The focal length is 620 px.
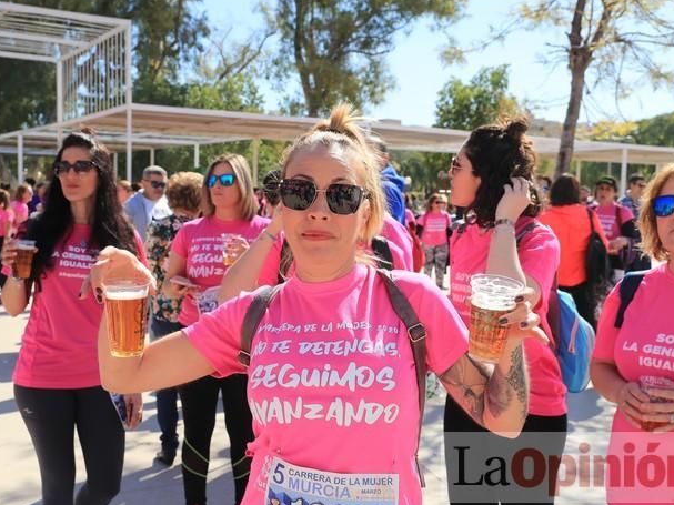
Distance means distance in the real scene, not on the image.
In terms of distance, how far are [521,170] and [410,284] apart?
1.17 meters

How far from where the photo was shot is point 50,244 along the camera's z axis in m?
2.90

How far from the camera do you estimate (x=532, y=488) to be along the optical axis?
2.71m

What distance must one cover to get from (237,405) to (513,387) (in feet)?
7.02

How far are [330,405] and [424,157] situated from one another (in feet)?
112

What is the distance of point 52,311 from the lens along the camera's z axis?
281cm

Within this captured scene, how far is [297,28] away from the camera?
2584 centimetres

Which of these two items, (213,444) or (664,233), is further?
(213,444)

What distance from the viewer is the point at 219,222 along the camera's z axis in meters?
3.89

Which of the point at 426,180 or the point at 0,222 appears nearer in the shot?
the point at 0,222

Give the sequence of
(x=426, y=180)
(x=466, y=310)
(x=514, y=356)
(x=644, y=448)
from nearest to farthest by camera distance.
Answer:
(x=514, y=356)
(x=644, y=448)
(x=466, y=310)
(x=426, y=180)

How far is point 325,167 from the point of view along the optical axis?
1.70 m

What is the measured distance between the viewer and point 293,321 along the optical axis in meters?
1.70

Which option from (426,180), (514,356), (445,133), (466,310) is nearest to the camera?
(514,356)

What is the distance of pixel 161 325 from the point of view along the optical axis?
15.6 ft

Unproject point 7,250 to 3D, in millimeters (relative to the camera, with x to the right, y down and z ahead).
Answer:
(-1469, -10, 2747)

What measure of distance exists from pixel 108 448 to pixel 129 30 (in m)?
9.58

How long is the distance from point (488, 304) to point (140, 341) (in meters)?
0.96

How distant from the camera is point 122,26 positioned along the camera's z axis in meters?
11.2

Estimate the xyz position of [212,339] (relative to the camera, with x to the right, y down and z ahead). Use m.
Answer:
(-0.36, 0.25, 1.80)

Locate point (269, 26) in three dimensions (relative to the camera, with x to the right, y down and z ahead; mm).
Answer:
(-2977, -9948, 27270)

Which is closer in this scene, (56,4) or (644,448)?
(644,448)

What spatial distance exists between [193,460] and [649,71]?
30.7ft
